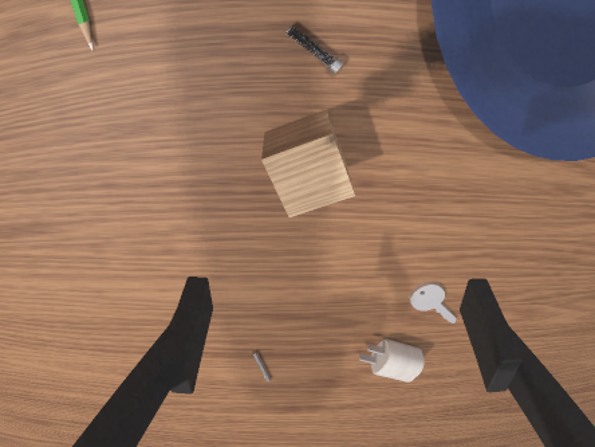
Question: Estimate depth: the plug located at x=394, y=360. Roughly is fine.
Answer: Approx. 312mm.

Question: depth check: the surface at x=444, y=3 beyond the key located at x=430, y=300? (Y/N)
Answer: N.

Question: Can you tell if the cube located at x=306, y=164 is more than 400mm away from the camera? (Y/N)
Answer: N.

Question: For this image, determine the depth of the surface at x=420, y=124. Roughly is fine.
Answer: Approx. 232mm.

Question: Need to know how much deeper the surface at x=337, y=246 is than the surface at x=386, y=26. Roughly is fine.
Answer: Approx. 78mm.

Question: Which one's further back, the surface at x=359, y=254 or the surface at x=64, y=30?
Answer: The surface at x=359, y=254.

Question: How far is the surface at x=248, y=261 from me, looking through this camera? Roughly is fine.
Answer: Approx. 284mm.

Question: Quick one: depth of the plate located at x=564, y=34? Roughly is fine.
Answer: Approx. 194mm.

